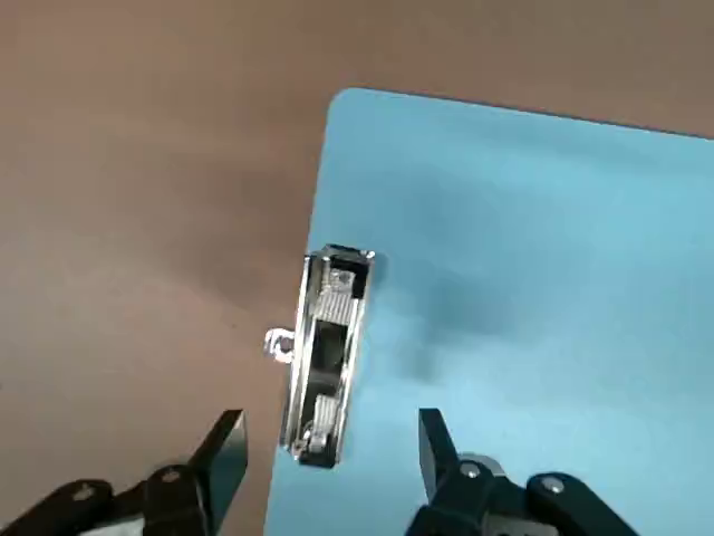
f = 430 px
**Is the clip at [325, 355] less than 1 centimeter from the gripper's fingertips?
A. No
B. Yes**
A

